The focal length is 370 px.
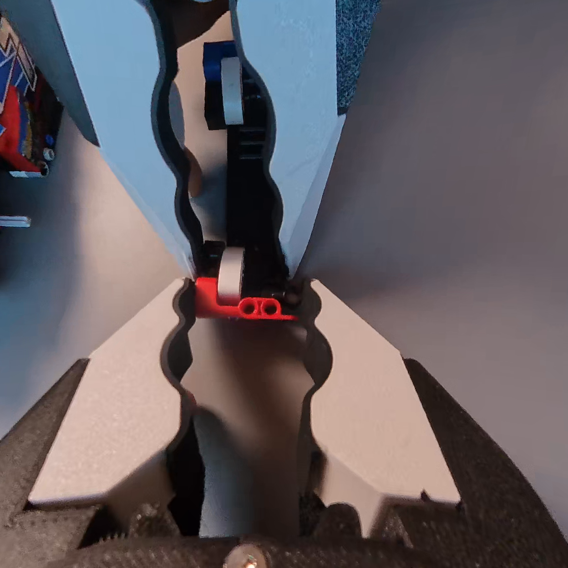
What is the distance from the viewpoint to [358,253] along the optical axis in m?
0.16

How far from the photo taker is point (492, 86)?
0.18m

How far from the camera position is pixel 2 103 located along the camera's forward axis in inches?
6.14

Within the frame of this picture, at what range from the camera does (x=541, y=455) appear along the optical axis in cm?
14.0

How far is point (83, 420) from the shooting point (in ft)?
0.23

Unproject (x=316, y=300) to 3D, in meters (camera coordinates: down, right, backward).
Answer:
(0.006, 0.009, -0.120)

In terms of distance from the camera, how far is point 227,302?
0.14 m

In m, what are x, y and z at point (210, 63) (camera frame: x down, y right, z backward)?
(-0.090, -0.033, -0.159)

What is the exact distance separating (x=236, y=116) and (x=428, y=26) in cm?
10.4

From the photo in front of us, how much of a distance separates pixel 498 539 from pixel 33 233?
0.655ft

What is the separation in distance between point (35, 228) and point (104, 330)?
0.207ft

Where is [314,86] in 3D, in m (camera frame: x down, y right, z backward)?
(-0.054, 0.007, -0.109)

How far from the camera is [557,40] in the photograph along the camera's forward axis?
18.8cm

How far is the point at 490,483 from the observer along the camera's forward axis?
2.61 inches

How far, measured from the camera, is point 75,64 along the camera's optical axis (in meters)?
0.10

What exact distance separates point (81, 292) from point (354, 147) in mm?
141
